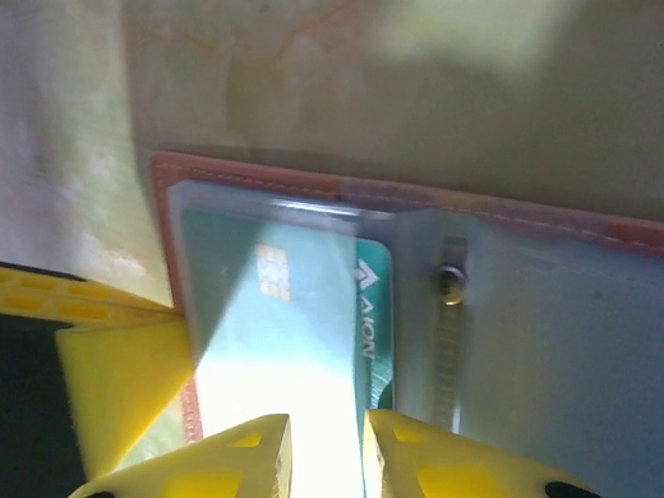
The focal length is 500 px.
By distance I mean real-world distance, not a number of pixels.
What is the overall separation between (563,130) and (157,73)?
90mm

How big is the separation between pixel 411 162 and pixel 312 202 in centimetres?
2.1

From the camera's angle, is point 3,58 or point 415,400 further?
point 3,58

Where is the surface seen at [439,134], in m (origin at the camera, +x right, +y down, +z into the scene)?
(0.017, -0.018, 0.080)

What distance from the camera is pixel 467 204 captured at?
8.1 centimetres

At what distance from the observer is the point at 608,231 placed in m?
0.070

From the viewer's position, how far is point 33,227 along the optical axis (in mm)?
185

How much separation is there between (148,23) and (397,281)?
0.269 feet

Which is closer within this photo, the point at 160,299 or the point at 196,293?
the point at 196,293

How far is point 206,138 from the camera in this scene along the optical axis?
0.368 ft

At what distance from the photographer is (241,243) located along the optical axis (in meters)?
0.106

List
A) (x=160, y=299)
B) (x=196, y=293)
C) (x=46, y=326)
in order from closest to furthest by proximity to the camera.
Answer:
(x=46, y=326) < (x=196, y=293) < (x=160, y=299)

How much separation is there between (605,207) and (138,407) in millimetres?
102

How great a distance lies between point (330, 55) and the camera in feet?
0.285

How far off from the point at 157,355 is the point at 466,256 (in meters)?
0.077

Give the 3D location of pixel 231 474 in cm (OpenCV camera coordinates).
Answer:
(-1.4, 3.2, 7.0)

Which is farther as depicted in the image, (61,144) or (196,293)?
(61,144)

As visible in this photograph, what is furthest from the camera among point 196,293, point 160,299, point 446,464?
point 160,299

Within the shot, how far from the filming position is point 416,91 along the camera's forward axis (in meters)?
0.080

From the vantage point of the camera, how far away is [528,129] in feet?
0.236

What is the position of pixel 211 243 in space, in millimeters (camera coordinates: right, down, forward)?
(-27, -1, 112)

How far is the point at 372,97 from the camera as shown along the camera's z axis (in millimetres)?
85
